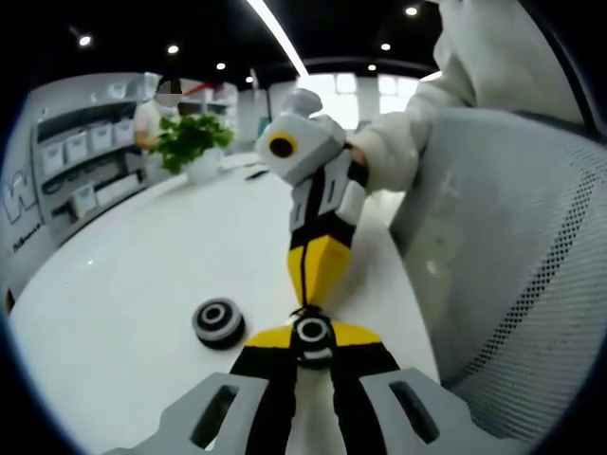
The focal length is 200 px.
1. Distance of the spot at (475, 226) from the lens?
About 13.5 cm from the camera.
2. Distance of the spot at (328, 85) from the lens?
About 404.1 cm from the camera.
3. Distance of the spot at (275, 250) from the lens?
About 24.5 cm from the camera.
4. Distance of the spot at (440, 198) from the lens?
About 19.5 cm from the camera.
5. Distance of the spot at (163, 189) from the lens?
About 78.3 cm from the camera.
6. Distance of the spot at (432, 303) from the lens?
About 16.1 cm from the camera.
